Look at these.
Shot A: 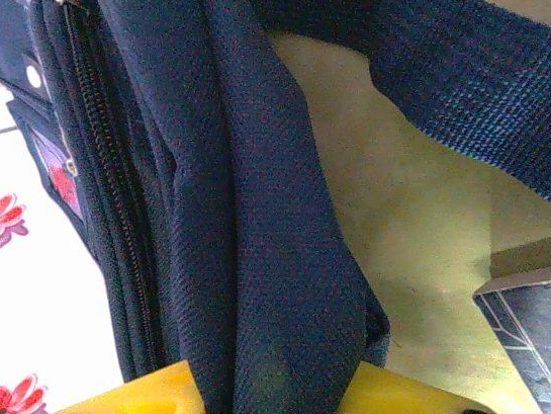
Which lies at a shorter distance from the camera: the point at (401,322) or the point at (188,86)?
point at (188,86)
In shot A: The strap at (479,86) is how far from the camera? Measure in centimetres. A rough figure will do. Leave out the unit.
9
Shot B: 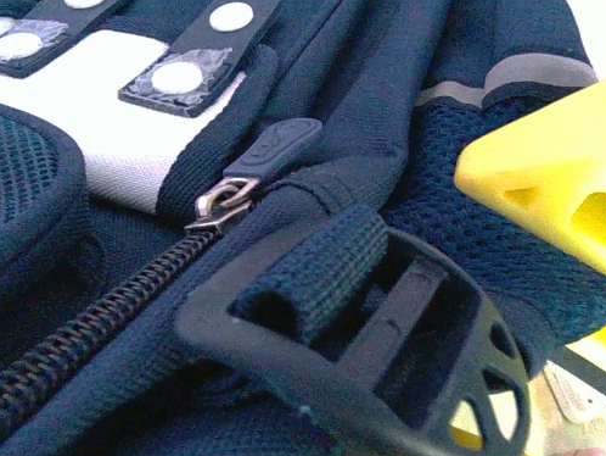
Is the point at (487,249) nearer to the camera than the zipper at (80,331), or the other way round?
zipper at (80,331)
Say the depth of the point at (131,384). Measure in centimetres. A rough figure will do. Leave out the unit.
6
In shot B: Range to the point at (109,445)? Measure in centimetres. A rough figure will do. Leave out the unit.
6
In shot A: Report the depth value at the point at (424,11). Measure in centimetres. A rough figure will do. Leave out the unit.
9
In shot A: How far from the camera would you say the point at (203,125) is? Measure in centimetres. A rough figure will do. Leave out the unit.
8
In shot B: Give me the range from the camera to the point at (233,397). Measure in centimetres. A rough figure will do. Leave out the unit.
6
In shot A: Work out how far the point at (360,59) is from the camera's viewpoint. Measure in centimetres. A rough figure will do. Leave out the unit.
12
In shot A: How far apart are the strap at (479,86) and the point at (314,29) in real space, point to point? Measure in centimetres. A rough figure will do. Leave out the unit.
6
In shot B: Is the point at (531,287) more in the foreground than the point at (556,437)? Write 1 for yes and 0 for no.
1
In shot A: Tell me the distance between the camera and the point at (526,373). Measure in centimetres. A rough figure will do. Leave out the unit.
11
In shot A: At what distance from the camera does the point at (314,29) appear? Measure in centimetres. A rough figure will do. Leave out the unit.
12
